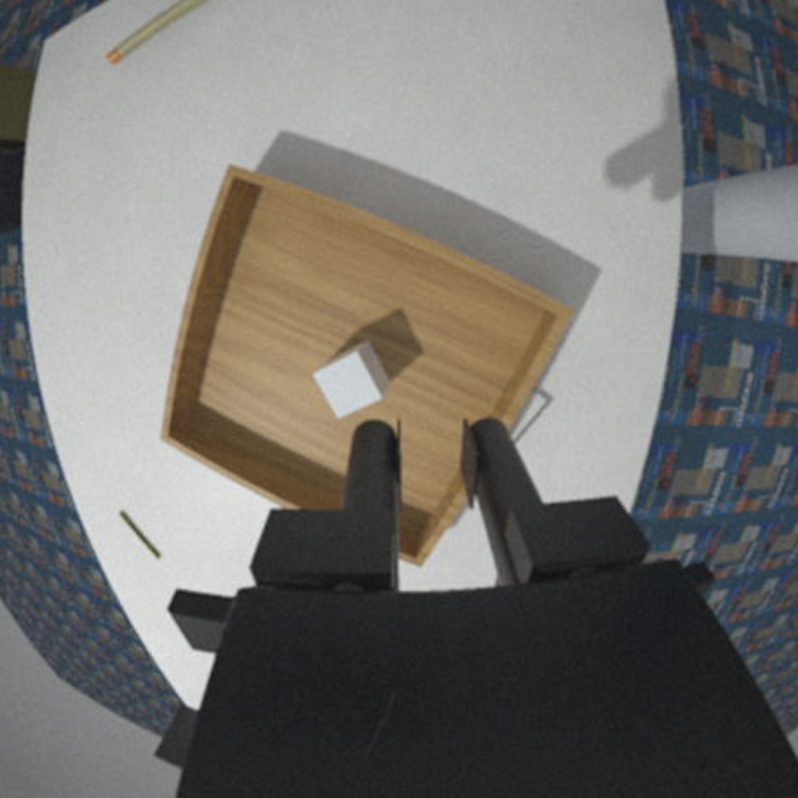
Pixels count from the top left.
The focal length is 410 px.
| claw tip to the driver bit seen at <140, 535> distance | 389 mm |
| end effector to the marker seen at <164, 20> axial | 176 mm |
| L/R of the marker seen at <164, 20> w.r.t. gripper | left |
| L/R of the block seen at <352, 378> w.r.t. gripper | left |
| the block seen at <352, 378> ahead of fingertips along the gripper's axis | 110 mm |
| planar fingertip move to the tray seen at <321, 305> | 57 mm left, 12 mm up |
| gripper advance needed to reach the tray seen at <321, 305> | 147 mm |
